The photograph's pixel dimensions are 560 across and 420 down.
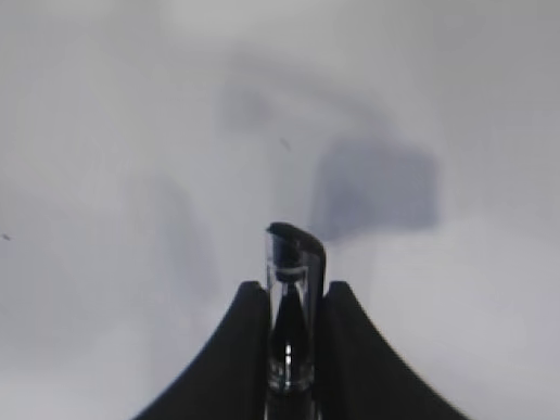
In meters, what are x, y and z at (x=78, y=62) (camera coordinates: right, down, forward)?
(-0.053, -0.039, 0.142)

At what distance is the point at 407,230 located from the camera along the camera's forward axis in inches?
5.90

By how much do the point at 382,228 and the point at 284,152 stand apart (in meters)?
0.035

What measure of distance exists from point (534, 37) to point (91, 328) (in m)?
0.146

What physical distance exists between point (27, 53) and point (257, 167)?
67 millimetres

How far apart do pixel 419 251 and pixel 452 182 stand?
0.021 metres

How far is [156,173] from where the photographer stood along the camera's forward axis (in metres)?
0.148

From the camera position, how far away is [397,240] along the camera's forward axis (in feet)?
0.494

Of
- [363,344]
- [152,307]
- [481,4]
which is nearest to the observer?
[363,344]

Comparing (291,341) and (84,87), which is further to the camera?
(84,87)

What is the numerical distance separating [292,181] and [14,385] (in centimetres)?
10.1

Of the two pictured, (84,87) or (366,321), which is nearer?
(366,321)

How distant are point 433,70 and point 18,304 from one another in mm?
133

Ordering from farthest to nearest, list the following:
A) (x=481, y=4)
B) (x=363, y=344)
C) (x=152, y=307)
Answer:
(x=152, y=307) → (x=481, y=4) → (x=363, y=344)

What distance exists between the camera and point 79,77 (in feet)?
0.468

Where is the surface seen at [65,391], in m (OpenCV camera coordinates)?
(-0.063, 0.053, 0.162)

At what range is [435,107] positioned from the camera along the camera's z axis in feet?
0.467

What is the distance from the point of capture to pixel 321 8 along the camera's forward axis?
5.41 inches

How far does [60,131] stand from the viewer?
14.6 cm

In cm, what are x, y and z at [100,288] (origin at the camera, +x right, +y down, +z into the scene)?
(-5.1, 2.2, 15.5)

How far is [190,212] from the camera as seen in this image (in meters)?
0.150

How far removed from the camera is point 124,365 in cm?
16.0
